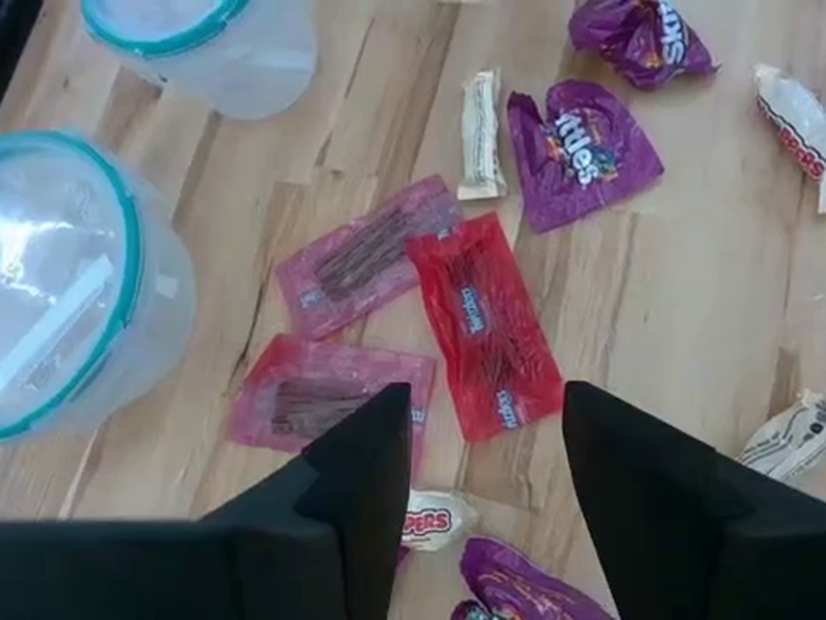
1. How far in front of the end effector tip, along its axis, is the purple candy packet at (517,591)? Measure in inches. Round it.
Around 4 in forward.
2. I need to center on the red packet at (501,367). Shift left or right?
Going by the photo, right.
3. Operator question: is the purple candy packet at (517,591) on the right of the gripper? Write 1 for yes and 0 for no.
1
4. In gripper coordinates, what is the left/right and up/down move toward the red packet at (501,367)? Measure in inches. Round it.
Go 1 in right and 3 in down.
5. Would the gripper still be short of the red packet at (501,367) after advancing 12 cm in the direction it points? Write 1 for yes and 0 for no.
1
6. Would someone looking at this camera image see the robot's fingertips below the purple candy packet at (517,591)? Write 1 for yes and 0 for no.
0.
